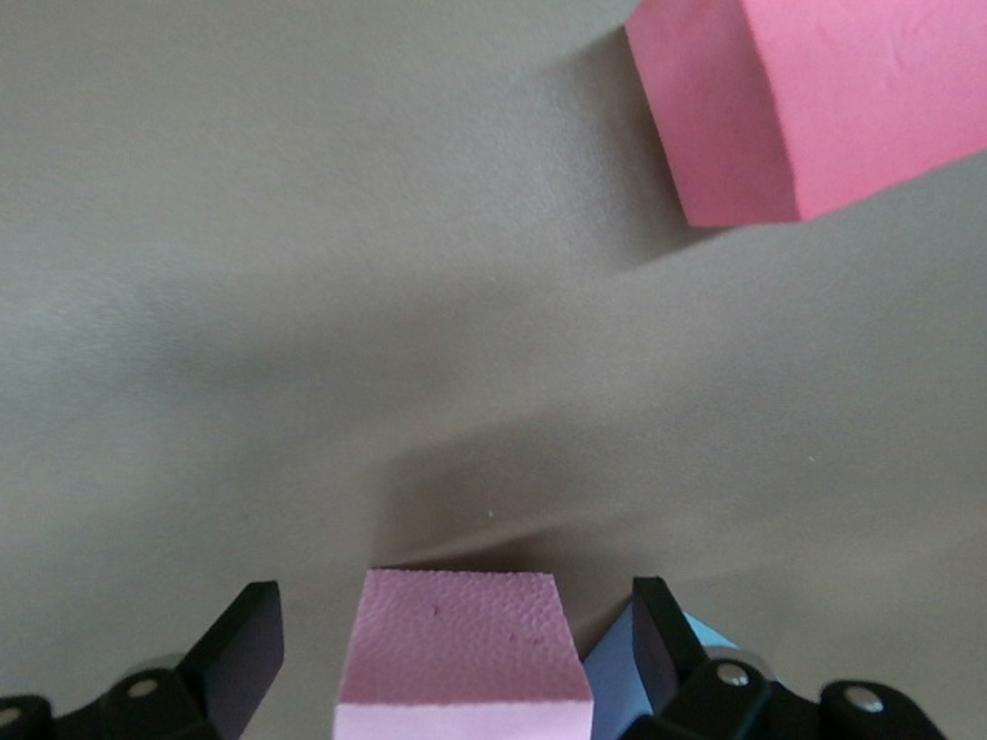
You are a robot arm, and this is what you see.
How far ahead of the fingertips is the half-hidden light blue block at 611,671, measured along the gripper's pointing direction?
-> 18 mm
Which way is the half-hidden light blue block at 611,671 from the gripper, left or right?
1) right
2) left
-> 1
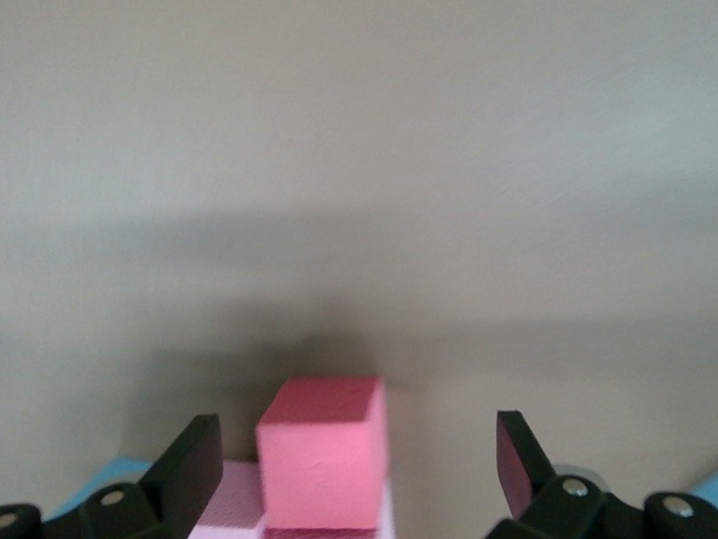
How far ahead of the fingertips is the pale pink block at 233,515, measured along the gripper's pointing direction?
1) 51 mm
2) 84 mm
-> 2
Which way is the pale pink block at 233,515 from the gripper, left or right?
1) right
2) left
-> 2
